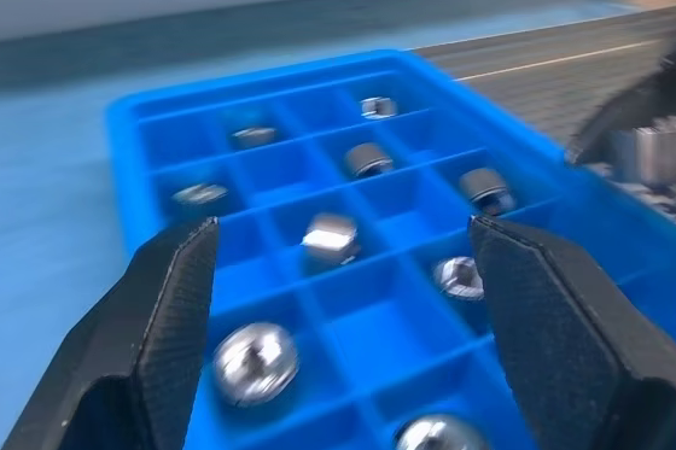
Is the shiny toothed roller wider than a width of 0.67 inches?
(A) Yes
(B) No
(A) Yes
To get to the shiny toothed roller in this view, which way must the blue tray at 394,354 slide, left or right?
(A) left
(B) right
(A) left
